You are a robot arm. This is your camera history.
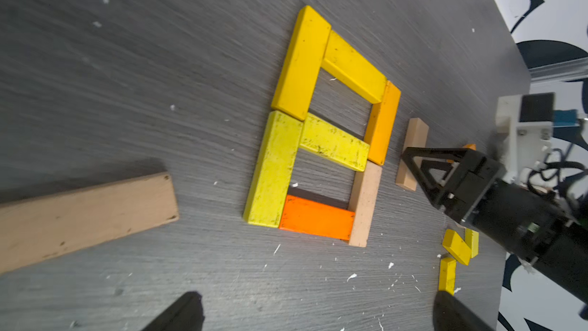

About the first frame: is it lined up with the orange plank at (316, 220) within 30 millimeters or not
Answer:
No.
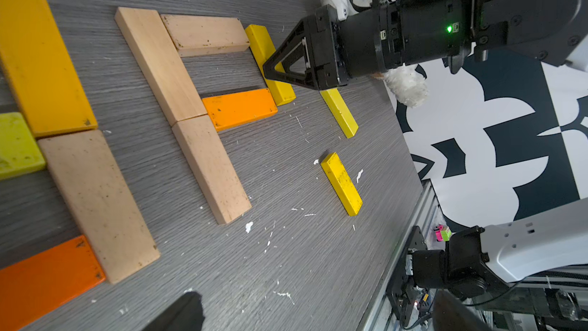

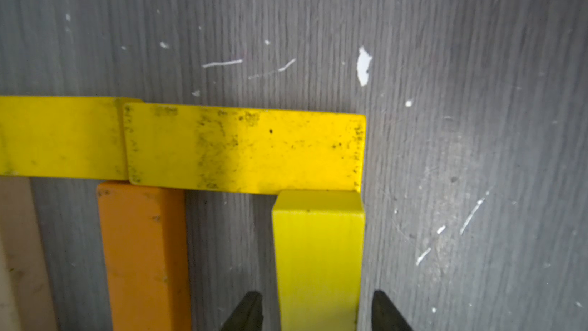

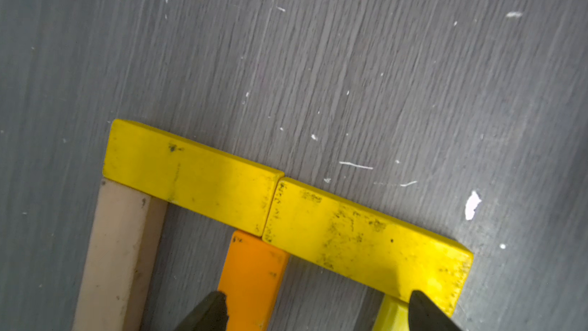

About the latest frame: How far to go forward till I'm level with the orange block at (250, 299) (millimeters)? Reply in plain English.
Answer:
Around 14 millimeters forward.
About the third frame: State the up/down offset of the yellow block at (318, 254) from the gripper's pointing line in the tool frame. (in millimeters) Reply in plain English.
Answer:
Shift 31 millimeters up to line up.
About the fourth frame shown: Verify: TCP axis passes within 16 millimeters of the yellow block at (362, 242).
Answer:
No.
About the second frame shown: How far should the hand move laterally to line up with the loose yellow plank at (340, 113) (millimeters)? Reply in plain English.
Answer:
Estimate: 49 millimeters to the right.
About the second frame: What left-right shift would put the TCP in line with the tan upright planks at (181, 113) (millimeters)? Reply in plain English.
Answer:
108 millimeters to the left to line up with the tan upright planks at (181, 113).
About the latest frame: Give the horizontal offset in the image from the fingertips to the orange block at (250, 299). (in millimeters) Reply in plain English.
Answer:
29 millimeters to the left to line up with the orange block at (250, 299).
